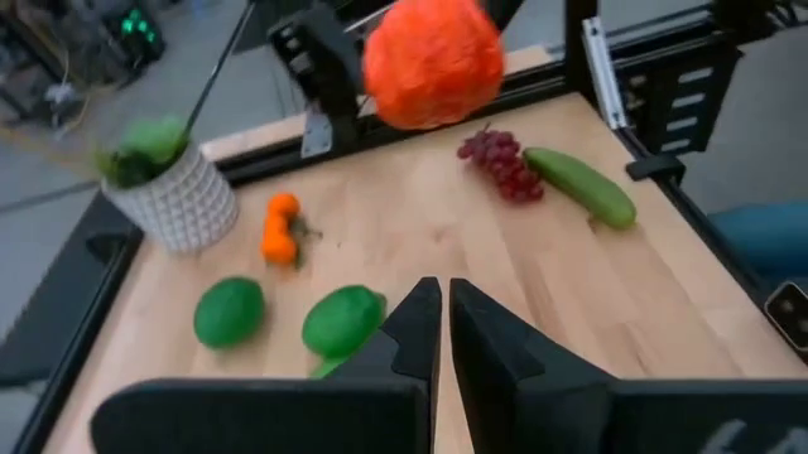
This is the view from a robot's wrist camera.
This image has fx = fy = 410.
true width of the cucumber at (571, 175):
39mm
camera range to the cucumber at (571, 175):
469mm
